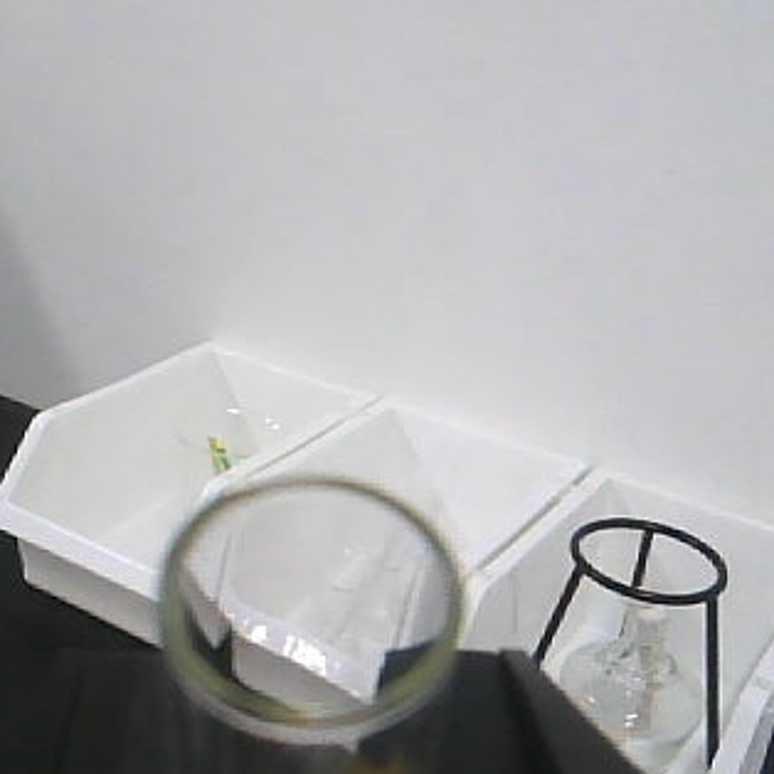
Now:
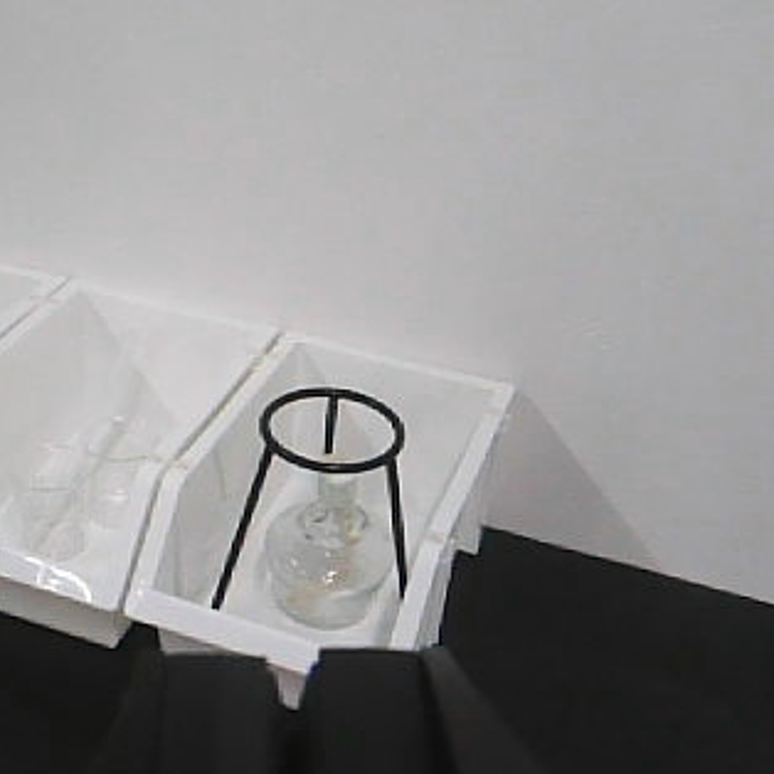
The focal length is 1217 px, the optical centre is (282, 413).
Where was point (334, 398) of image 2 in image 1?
[648, 531]
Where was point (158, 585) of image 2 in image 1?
hidden
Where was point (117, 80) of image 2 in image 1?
[457, 206]
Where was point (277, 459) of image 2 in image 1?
[585, 583]
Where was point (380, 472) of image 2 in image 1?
[699, 610]
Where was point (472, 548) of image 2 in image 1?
out of view
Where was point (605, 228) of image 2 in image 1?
out of view
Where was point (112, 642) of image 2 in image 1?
hidden
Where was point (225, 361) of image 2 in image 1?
[530, 491]
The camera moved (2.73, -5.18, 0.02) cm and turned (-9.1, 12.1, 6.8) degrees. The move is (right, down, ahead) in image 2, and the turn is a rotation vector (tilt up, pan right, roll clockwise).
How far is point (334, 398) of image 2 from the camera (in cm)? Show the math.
Same point in image 1: (648, 531)
Lens distortion: small
Without the rotation = (648, 531) rotated by (9.1, -12.1, -6.8) degrees = (380, 309)
Shift in y = 309 − 398 = -89 px
Pixels from centre = 309 − 413 = -104 px
Depth = (focal length × move down − pixels from centre × move ahead) ÷ shift = (1217 × (-5.18) − (-104) × 0.02) ÷ (-89) = (-6304.06 − (-2.08)) ÷ (-89) = -6301.98 ÷ (-89) = 70.8 cm
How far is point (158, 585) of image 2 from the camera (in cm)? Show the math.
Same point in image 1: hidden, so can't triangulate
Depth by eye ≈ 65.3 cm
